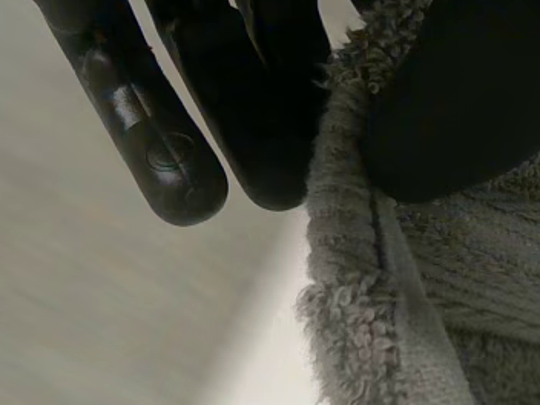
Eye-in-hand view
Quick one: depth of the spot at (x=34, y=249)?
It's 58.9 centimetres away.
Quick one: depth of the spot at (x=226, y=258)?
It's 64.8 centimetres away.
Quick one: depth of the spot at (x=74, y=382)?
It's 61.2 centimetres away.
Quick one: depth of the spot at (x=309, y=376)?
It's 49.4 centimetres away.
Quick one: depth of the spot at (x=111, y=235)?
It's 60.8 centimetres away.
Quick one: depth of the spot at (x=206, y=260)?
It's 64.1 centimetres away.
